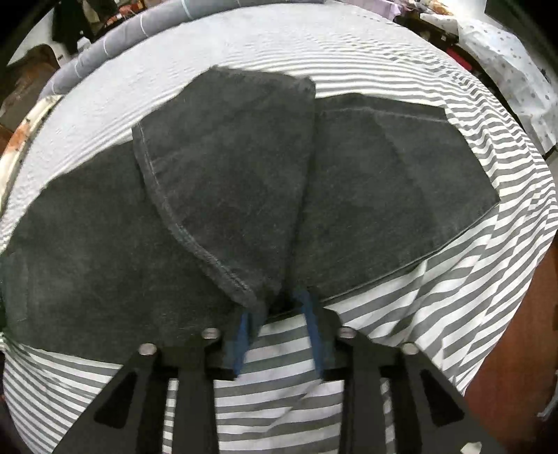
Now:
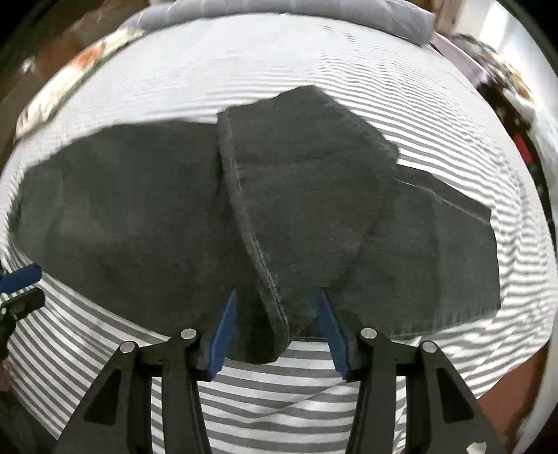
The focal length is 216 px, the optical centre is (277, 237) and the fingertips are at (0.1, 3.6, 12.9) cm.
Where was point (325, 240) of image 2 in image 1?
[260, 194]
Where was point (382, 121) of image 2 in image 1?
[294, 68]
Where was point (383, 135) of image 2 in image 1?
[293, 77]
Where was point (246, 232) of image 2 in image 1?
[172, 224]
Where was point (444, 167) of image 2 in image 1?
[374, 85]
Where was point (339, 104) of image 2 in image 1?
[245, 70]
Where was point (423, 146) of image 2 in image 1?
[345, 75]
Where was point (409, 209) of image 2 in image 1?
[349, 132]
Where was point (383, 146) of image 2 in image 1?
[294, 83]
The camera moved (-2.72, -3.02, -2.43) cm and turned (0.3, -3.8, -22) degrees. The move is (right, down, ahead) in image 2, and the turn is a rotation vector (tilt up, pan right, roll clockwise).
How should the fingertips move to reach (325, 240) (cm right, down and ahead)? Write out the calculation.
Match in image 1: (260, 194)
Lens distortion: small
With the camera's turn undone = (260, 194) rotated by (-0.3, 3.8, 22) degrees = (291, 195)
Shift in y = 195 - 240 = -45 px
Pixels from centre = 195 - 237 = -42 px
Depth = (focal length * move down - pixels from centre * move ahead) / shift = (216 * (-3.02) - (-42) * (-2.43)) / (-45) = (-652.32 - 102.06) / (-45) = -754.38 / (-45) = 16.8 cm
Right of the camera = (x - centre x) * depth / focal length = (325 - 277) * 16.8 / 216 = 3.7 cm
Down from the camera = (y - centre y) * depth / focal length = (240 - 237) * 16.8 / 216 = 0.2 cm
From the fingertips = (right, down, depth) - fingertips = (3.7, 0.2, 16.8) - (0.1, 3.6, 12.9) = (3.6, -3.4, 3.9) cm
Between the fingers? no
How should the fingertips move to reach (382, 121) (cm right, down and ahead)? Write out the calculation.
Match in image 1: (294, 68)
Lens distortion: too large to triangulate
Depth by eye: about 23.2 cm
Right of the camera: about 14.1 cm
Down from the camera: about -15.6 cm
From the fingertips = (right, down, depth) - fingertips = (14.1, -15.6, 23.2) - (0.1, 3.6, 12.9) = (14.0, -19.2, 10.3) cm
Between the fingers? no
